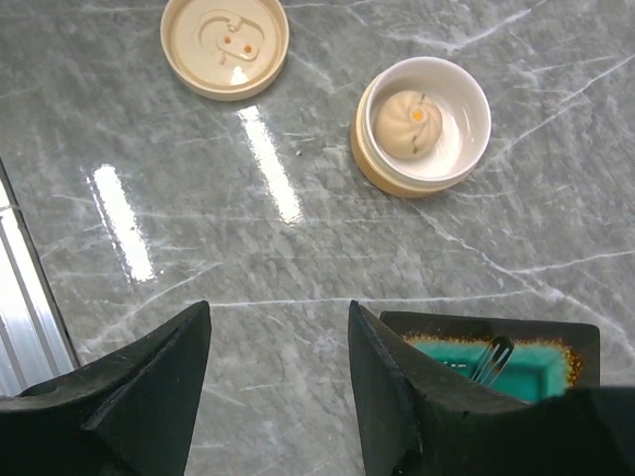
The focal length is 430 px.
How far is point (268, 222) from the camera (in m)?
0.402
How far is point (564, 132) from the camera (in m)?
0.430
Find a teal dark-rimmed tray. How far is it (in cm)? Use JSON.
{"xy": [548, 328], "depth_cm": 39.3}
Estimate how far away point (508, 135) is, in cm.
42.5
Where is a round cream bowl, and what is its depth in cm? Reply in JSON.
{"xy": [371, 162], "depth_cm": 37.0}
